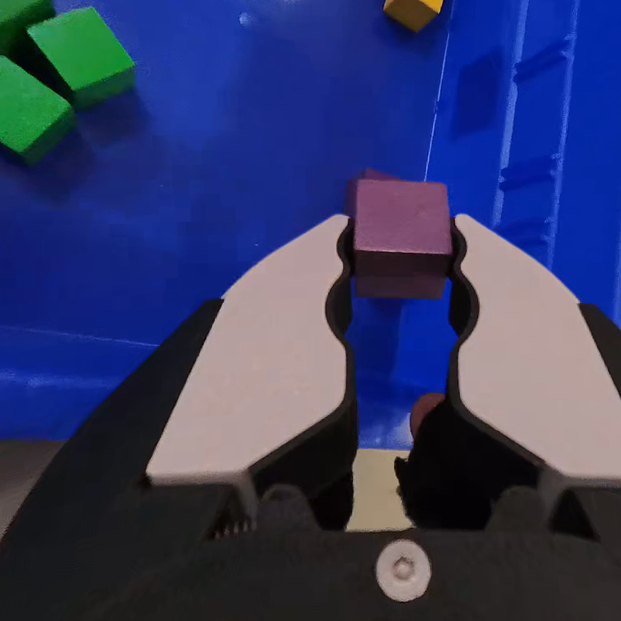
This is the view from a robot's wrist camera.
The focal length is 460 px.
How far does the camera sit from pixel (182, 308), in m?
about 0.180 metres
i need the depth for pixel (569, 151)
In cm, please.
about 13.7 centimetres
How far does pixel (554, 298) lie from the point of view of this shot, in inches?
about 3.4 inches
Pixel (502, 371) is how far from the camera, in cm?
about 7.5 centimetres
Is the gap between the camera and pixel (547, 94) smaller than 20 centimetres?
yes
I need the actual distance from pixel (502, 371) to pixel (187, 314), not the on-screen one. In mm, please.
about 130 millimetres
